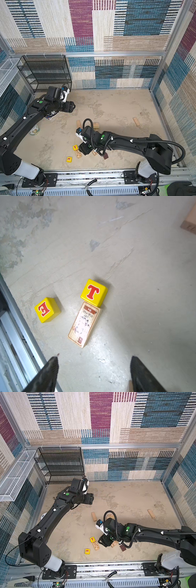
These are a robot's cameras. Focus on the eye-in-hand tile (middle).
**Question:** What distance along the pointing axis separates the jaws from the printed bar located at (x=84, y=324) in millimeters?
**Answer:** 76

**Question:** What distance along the pointing axis separates the jaws from the metal rail located at (x=14, y=310) in millimeters?
**Answer:** 134

**Question:** Is the printed bar located at (x=84, y=324) on the left or right of the gripper as seen in the photo?
**Answer:** left

**Question:** left shift needed to align gripper with the metal rail located at (x=14, y=310)? Answer yes or no.
**Answer:** yes

